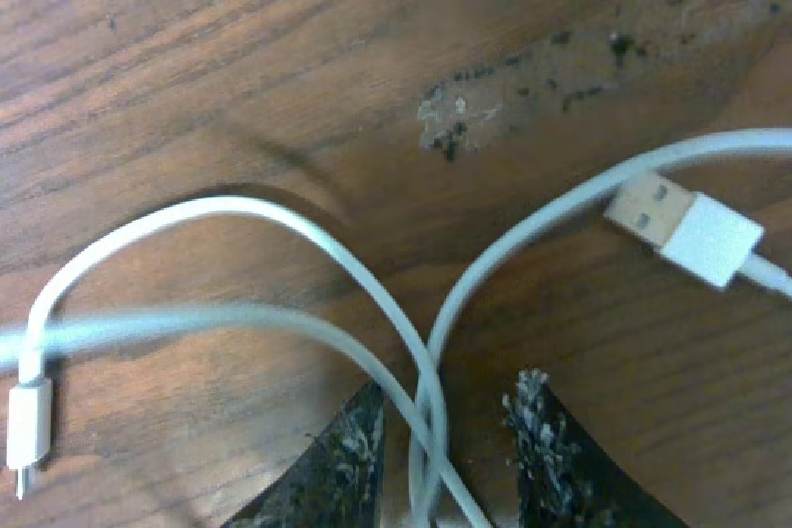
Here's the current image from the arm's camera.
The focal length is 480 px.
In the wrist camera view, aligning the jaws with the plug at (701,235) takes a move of 1.9 inches right and 1.5 inches up.
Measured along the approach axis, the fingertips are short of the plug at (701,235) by 0.4 inches.
